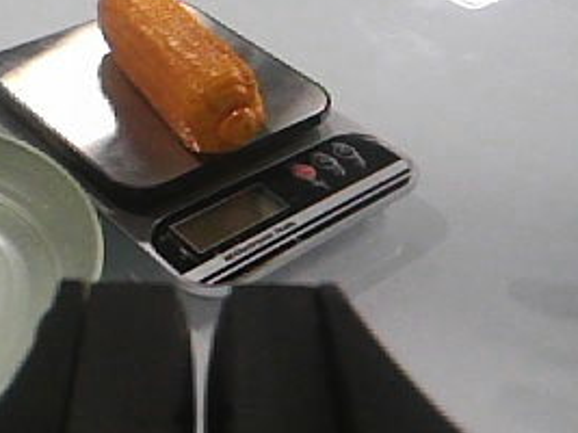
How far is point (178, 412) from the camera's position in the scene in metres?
0.091

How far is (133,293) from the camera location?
0.352 feet

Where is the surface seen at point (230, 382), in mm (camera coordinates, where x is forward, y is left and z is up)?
(96, 5, -15)

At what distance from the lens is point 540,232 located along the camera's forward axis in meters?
0.537

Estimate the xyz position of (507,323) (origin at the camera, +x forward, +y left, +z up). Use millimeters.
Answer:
(484, -95, -46)

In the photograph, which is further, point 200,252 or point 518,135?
point 518,135

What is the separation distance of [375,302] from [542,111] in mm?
203

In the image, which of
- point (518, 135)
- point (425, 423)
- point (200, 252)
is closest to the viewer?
point (425, 423)

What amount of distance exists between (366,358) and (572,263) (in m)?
0.442

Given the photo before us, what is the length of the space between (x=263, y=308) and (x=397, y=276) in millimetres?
396

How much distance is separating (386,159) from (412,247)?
0.046 meters

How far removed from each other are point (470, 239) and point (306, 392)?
1.442 ft

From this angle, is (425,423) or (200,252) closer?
(425,423)

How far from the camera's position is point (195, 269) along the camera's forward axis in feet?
1.478

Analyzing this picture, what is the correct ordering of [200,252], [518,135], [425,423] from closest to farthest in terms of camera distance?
[425,423]
[200,252]
[518,135]

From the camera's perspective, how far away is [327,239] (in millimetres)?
513

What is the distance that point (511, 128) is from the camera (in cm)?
60.7

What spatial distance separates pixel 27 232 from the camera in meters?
0.477

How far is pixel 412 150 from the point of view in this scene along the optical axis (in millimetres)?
580

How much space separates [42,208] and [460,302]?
19.3cm

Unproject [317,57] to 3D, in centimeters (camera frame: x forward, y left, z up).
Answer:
(64.9, -1.8, 9.8)

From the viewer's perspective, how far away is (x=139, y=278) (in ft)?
1.560
